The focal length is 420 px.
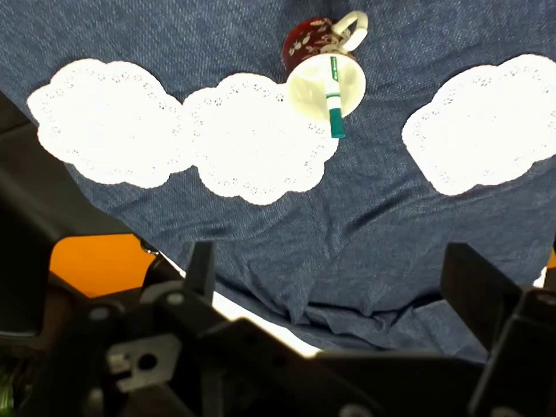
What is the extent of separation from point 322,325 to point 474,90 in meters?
0.716

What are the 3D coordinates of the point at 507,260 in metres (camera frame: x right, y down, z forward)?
(0.472, 0.109, 0.916)

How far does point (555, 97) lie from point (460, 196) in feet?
0.690

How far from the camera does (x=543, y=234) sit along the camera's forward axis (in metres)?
0.857

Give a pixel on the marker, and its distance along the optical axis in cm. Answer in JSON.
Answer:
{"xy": [333, 98], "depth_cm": 51.2}

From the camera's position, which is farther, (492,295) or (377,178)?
(377,178)

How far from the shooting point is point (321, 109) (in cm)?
53.4

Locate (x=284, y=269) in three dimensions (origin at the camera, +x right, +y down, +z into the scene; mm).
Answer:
(12, 134, 937)

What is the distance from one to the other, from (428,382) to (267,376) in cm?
3.5

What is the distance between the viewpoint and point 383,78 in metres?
0.590

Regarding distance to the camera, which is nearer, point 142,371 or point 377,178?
point 142,371

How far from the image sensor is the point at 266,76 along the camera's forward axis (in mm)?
577

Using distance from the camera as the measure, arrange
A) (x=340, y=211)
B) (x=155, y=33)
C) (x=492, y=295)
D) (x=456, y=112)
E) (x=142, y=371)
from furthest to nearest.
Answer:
(x=340, y=211), (x=456, y=112), (x=155, y=33), (x=492, y=295), (x=142, y=371)

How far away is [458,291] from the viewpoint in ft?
0.503

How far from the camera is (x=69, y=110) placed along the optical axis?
60.4cm

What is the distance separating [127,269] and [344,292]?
56.44 inches

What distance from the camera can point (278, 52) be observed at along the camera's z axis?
0.552m

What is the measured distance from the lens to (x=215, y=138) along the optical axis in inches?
25.69
